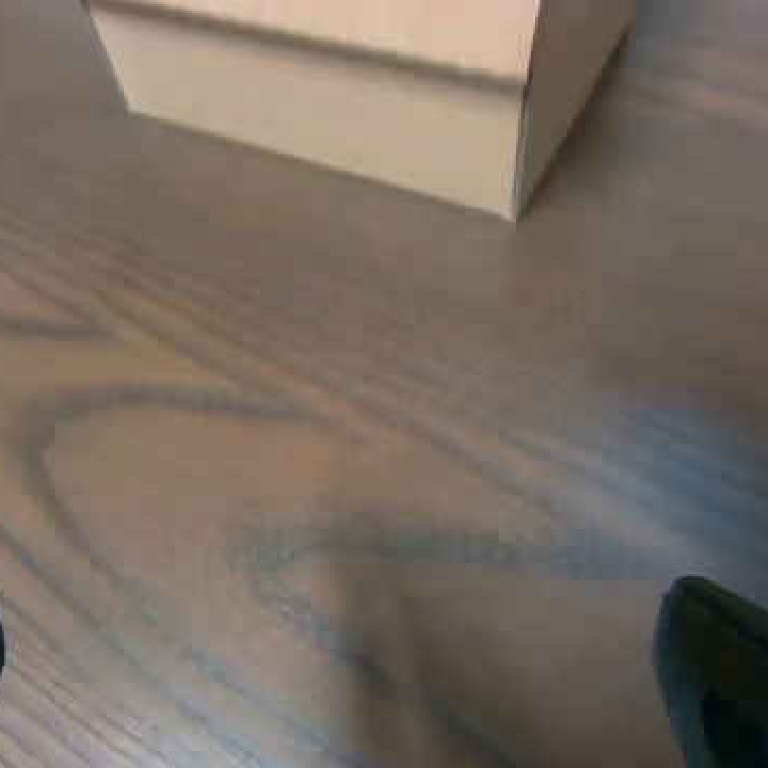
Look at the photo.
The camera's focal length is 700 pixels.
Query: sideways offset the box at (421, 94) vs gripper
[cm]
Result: 3.2cm to the right
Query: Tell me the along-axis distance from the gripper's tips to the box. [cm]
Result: 17.5cm
